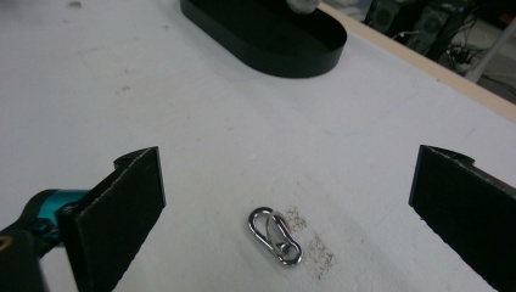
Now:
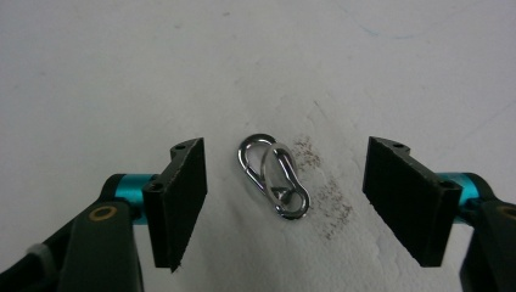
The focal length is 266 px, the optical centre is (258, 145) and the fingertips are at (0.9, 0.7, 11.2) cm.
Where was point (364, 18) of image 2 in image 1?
[323, 124]
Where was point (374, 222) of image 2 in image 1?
[350, 263]
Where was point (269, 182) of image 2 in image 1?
[272, 239]
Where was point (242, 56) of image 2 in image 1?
[244, 156]
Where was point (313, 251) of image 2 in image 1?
[309, 289]
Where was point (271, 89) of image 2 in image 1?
[266, 176]
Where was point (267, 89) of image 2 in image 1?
[263, 176]
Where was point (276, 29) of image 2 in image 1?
[265, 136]
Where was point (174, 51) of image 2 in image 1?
[197, 156]
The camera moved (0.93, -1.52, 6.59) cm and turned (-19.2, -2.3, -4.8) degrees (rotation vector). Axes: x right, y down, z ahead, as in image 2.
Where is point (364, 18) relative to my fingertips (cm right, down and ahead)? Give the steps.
Match in image 1: (323, 124)
Lens distortion: small
Corrected for the turn = (323, 124) rotated by (19.2, 2.3, 4.8) degrees = (346, 34)
Parallax in x = 346 - 364 = -18 px
Pixels from centre = 346 - 258 = 88 px
Depth = (focal length · move right - pixels from centre · move ahead) / parallax = (266 · 0.93 - 88 · 6.59) / (-18) = (247.38 - 579.92) / (-18) = -332.54 / (-18) = 18.5 cm
Right of the camera = (x - centre x) · depth / focal length = (364 - 258) · 18.5 / 266 = 7.4 cm
Down from the camera = (y - centre y) · depth / focal length = (18 - 145) · 18.5 / 266 = -8.8 cm
Offset = (right, down, depth) - fingertips = (7.4, -8.8, 18.5) - (0.9, 0.7, 11.2) = (6.5, -9.5, 7.3) cm
If I closed now, would that point be between the fingertips? no
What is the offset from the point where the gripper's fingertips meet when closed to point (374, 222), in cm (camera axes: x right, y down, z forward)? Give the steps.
Match in image 1: (350, 263)
Lens distortion: small
Corrected for the turn = (350, 263) rotated by (19.2, 2.3, 4.8) degrees = (348, 175)
Parallax in y = 175 - 222 = -47 px
Pixels from centre = 175 - 145 = 30 px
Depth = (focal length · move down - pixels from centre · move ahead) / parallax = (266 · (-1.52) - 30 · 6.59) / (-47) = (-404.32 - 197.7) / (-47) = -602.02 / (-47) = 12.8 cm
Right of the camera = (x - centre x) · depth / focal length = (374 - 258) · 12.8 / 266 = 5.6 cm
Down from the camera = (y - centre y) · depth / focal length = (222 - 145) · 12.8 / 266 = 3.7 cm
Offset = (right, down, depth) - fingertips = (5.6, 3.7, 12.8) - (0.9, 0.7, 11.2) = (4.7, 3.0, 1.6) cm
If I closed now, would that point be between the fingertips? no
